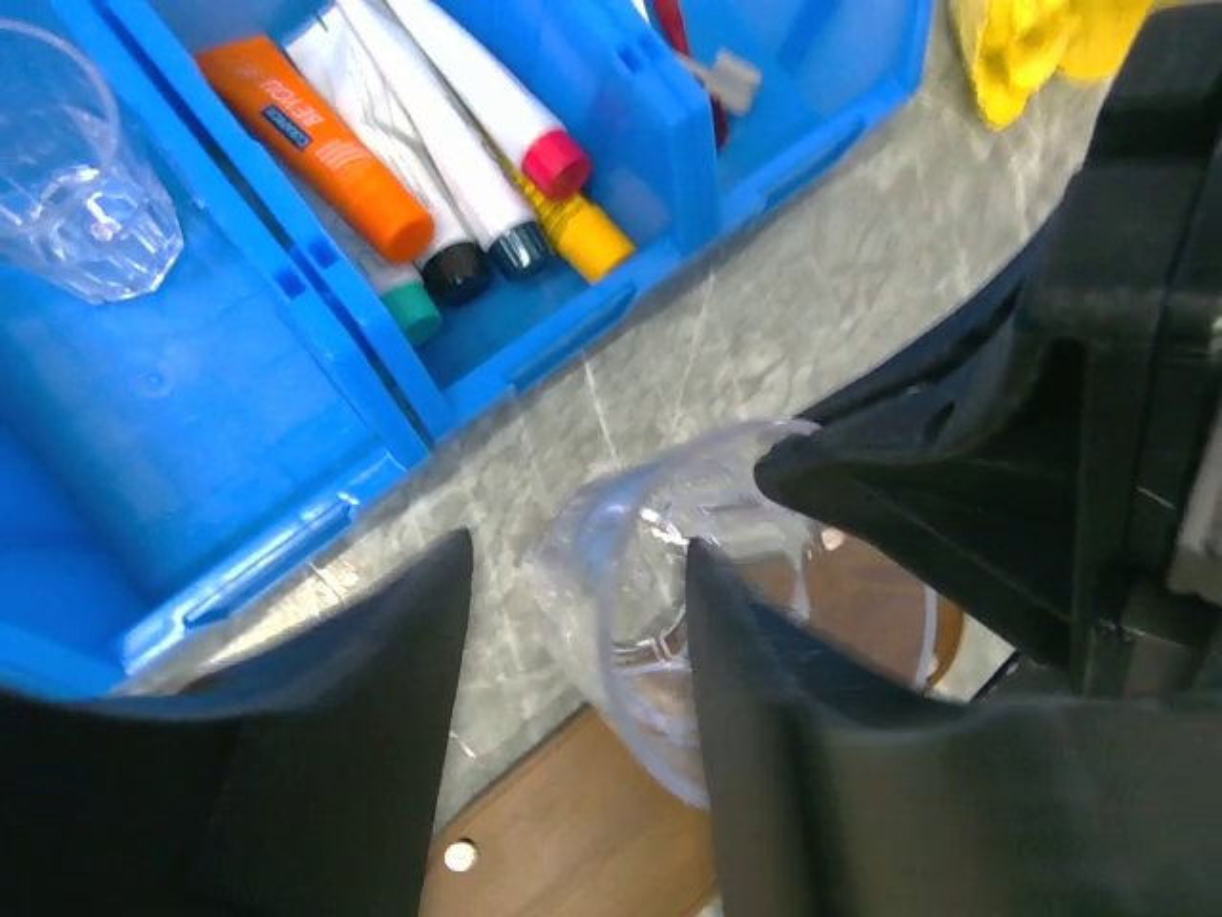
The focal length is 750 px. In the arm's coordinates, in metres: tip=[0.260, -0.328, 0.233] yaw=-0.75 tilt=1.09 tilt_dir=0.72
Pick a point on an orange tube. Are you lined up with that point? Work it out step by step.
Orange tube: pixel (252, 75)
Going straight down, the gripper lands at: (509, 587)
Gap right in the picture ≈ -0.130 m
Gap up in the picture ≈ 0.231 m
Picture right, in the arm's axes = (cos(yaw), sin(yaw)) = (cos(-0.75), sin(-0.75)) = (0.732, -0.682)
Picture up, in the arm's axes = (-sin(yaw), cos(yaw)) = (0.682, 0.732)
Move = gap right × picture right + gap up × picture up = -0.130 × (0.732, -0.682) + 0.231 × (0.682, 0.732) = (0.062, 0.258) m
Target = tip + move = (0.260, -0.328) + (0.062, 0.258) = (0.322, -0.070) m
Length of the move = √(0.062² + 0.258²) = 0.265 m
Lined up (within 0.02 m)? 0.265 ≥ 0.02, so no
